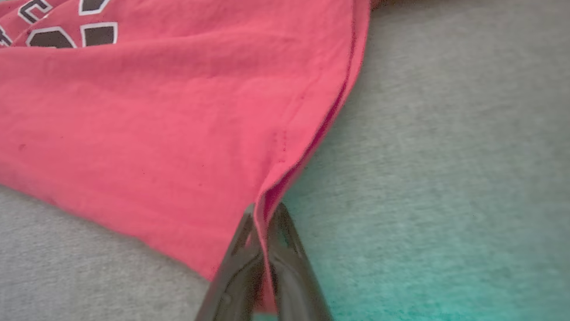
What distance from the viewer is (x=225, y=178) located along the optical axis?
0.359ft

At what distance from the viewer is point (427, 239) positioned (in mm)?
87

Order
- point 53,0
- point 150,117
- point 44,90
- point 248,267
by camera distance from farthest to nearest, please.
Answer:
point 53,0 > point 44,90 > point 150,117 > point 248,267

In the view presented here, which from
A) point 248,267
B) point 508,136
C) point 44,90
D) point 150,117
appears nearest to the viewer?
point 248,267

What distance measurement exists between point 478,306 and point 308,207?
0.054 m

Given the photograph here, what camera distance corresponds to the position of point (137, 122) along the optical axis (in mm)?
135

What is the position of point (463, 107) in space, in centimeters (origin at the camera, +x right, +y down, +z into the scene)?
(6.4, -1.9, 11.1)

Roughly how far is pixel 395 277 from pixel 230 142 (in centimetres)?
7.7

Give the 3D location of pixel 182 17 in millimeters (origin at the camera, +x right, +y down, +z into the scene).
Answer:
(-56, -78, 160)

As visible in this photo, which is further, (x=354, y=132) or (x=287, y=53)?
(x=287, y=53)

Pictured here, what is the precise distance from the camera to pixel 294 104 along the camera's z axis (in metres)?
0.121

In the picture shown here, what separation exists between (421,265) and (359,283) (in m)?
0.018

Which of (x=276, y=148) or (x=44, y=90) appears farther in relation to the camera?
(x=44, y=90)

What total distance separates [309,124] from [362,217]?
0.039m

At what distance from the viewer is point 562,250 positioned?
79mm

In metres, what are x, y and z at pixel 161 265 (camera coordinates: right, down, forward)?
(-0.043, 0.037, 0.095)

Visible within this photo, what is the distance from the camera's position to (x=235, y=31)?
0.479ft

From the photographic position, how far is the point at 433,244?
0.085 metres

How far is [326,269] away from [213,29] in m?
0.133

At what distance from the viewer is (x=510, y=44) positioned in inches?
4.96

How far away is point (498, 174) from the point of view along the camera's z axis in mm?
94

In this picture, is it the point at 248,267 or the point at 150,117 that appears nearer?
the point at 248,267

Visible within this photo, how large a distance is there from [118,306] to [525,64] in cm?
17.4
